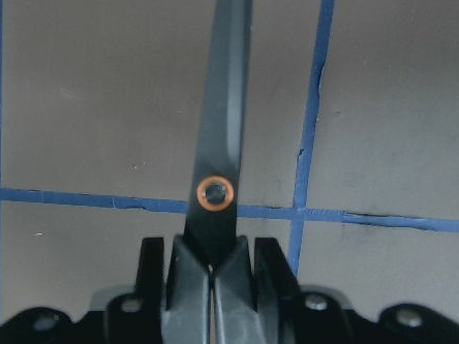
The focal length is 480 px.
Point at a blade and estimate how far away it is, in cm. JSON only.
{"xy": [211, 222], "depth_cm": 14.0}
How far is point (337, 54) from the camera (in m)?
0.36
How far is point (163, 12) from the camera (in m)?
0.35
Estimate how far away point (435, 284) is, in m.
0.40
